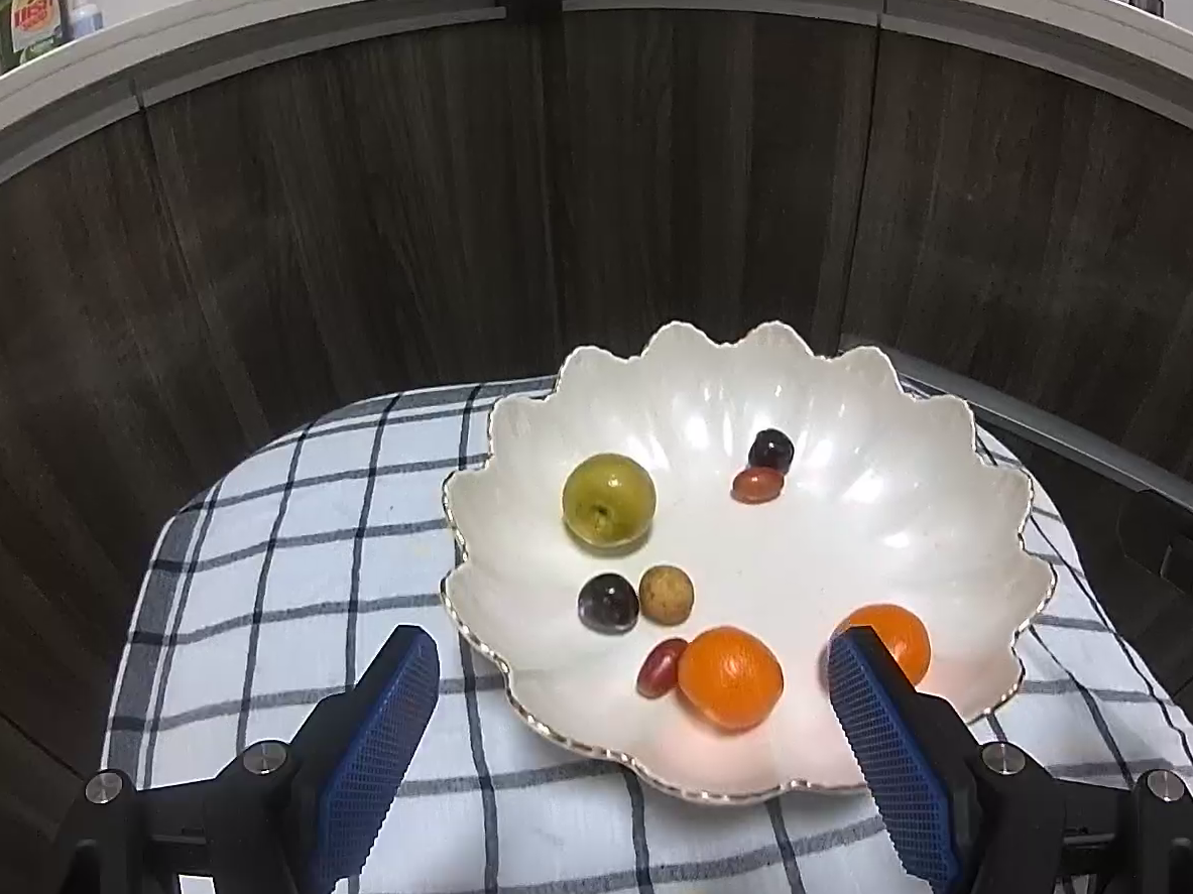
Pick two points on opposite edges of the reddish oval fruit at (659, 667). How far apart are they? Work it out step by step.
Actual size ≈ 2.7 cm
Edges: (651, 699), (667, 640)
Apparent size = √((667 − 651)² + (699 − 640)²) = 61 px
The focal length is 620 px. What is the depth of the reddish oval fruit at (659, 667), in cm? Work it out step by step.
Distance from the camera = focal length × actual size / apparent size = 620 × 2.7 / 61 = 27.4 cm
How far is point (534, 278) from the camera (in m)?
0.761
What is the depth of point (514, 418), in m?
0.324
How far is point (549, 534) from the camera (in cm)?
32.1
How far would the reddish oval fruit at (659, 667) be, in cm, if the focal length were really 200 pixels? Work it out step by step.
Distance from the camera = focal length × actual size / apparent size = 200 × 2.7 / 61 = 8.9 cm
